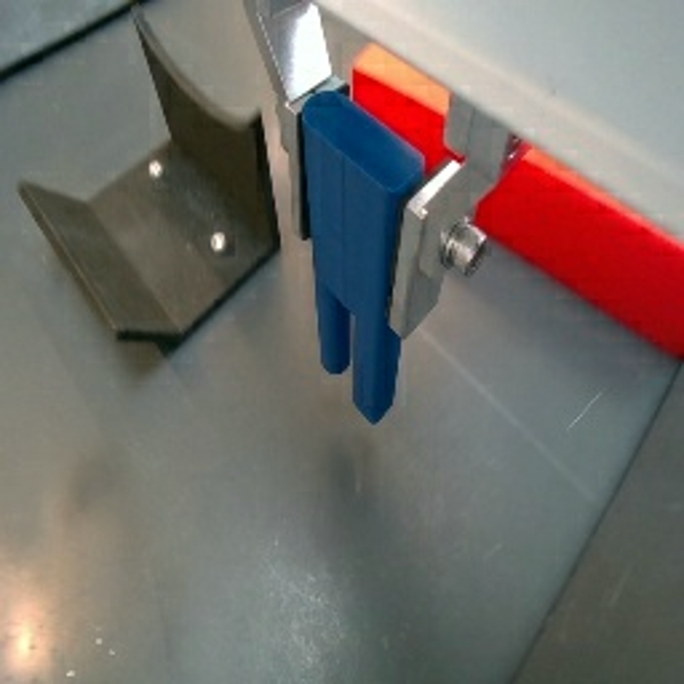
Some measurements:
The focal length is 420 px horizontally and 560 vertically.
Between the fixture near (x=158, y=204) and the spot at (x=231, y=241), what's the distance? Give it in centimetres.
6.0 centimetres
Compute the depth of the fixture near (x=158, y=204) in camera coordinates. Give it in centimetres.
28.4 centimetres
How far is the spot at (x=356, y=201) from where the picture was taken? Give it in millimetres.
117 millimetres
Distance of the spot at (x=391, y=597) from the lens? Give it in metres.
0.186 metres
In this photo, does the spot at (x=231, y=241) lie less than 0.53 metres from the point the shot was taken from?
yep
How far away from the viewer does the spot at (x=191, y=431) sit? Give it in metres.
0.222 metres
